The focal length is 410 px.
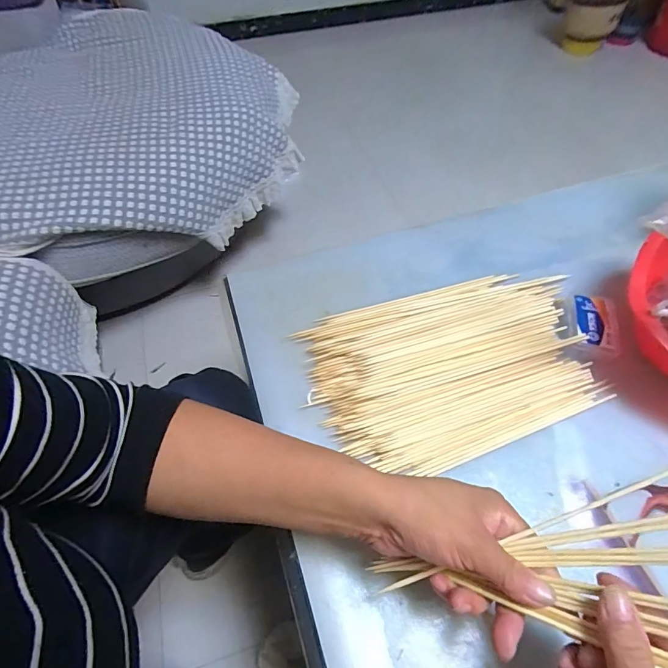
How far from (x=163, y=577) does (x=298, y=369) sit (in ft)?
1.749

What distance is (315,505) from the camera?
0.962ft

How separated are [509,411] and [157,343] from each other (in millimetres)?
910

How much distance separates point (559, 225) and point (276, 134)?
705mm

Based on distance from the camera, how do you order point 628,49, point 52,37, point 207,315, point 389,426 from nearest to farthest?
point 389,426 → point 207,315 → point 52,37 → point 628,49

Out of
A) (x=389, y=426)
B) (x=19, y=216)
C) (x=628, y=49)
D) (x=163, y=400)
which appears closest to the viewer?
(x=163, y=400)

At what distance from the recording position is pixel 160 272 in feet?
3.060

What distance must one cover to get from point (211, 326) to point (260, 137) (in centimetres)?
48.9

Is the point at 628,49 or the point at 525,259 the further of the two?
the point at 628,49

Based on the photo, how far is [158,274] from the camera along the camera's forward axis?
93.7 cm

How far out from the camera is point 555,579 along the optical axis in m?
0.267

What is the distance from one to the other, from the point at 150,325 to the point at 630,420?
1.022 meters

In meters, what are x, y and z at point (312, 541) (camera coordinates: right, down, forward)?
(-0.018, 0.180, 0.356)

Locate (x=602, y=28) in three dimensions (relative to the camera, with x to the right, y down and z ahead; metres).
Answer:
(1.337, -1.522, 2.046)

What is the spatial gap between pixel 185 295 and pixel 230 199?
31.1 cm

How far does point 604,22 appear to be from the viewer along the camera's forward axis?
2022 mm

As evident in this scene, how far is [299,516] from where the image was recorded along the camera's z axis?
0.300 meters

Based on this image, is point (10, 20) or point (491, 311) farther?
point (10, 20)

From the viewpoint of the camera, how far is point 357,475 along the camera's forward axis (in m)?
0.289

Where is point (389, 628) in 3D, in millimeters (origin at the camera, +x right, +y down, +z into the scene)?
(45, 238, 333)

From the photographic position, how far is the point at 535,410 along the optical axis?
434 millimetres

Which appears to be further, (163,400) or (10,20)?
(10,20)

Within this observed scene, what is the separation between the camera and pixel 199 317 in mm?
1098
